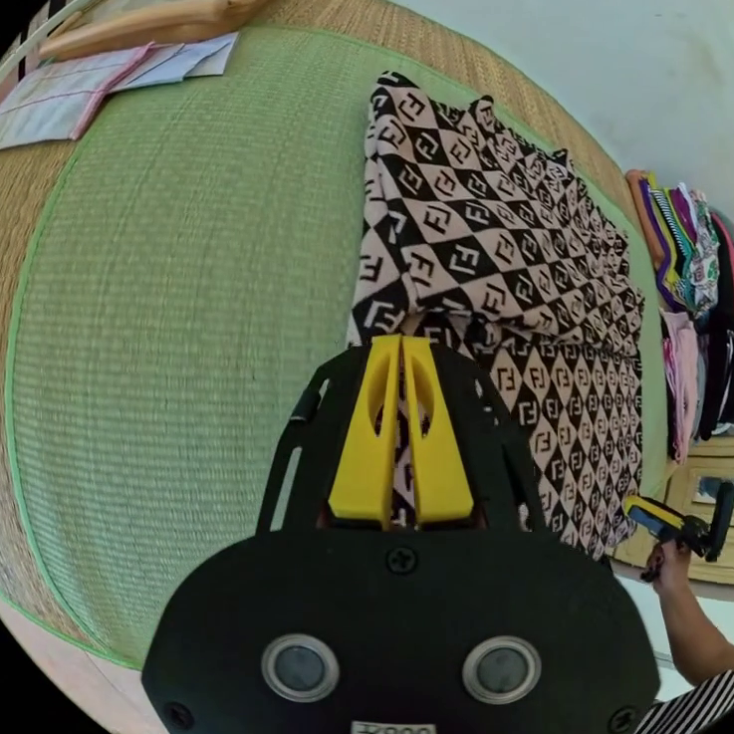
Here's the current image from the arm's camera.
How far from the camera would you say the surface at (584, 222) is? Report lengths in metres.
0.325 m
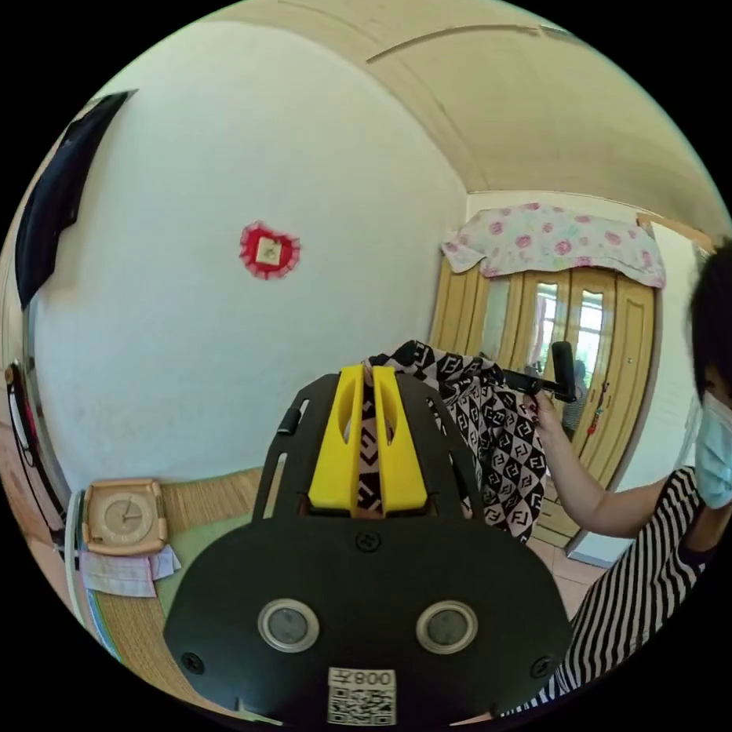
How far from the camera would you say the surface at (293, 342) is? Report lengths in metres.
1.062 m
